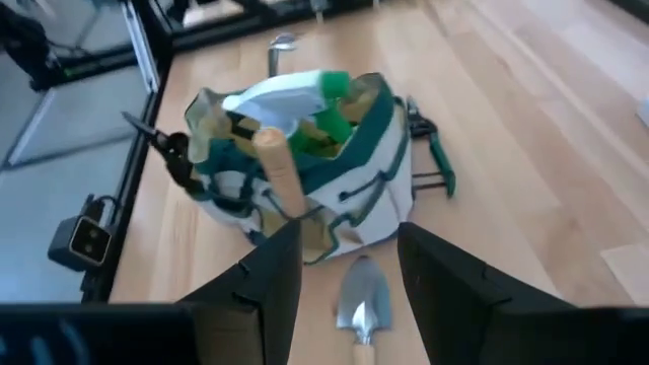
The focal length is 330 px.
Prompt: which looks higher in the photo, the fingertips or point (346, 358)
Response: The fingertips are higher in the photo.

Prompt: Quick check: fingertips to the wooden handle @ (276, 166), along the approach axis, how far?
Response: The wooden handle @ (276, 166) is 7.7 centimeters ahead.

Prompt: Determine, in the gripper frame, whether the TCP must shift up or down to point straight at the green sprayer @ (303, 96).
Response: Move the gripper up.

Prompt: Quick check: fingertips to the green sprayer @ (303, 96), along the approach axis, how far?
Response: The green sprayer @ (303, 96) is 10.4 centimeters ahead.

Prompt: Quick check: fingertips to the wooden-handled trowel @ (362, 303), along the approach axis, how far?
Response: The wooden-handled trowel @ (362, 303) is 13.9 centimeters ahead.

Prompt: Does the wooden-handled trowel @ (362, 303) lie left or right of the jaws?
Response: Easy: right.

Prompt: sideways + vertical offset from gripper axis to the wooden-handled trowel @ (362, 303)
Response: Go 2.4 centimeters right and 14.9 centimeters down.

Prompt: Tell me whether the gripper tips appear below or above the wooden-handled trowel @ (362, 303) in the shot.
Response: In the shot, the gripper tips are above the wooden-handled trowel @ (362, 303).

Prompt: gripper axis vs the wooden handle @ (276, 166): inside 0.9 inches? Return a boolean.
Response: False

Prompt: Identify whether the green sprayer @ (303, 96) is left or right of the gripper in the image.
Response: Left, I think.

